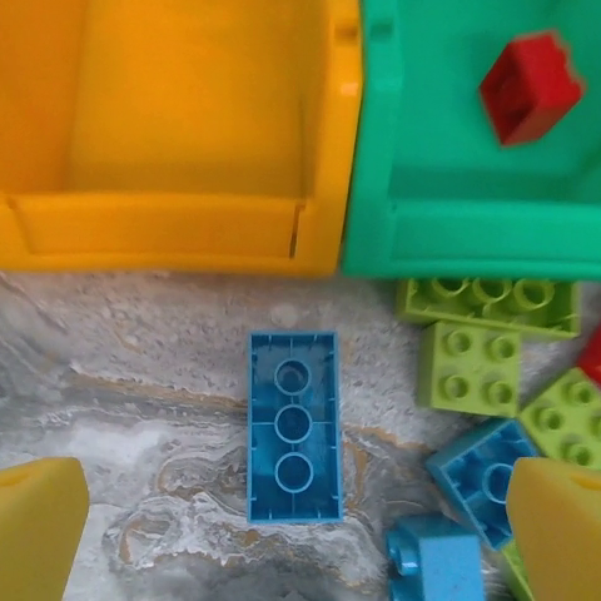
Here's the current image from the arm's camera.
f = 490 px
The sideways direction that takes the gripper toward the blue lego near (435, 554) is right.
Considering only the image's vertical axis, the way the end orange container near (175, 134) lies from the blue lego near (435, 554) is up.
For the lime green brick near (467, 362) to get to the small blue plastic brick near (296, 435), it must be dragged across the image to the left.
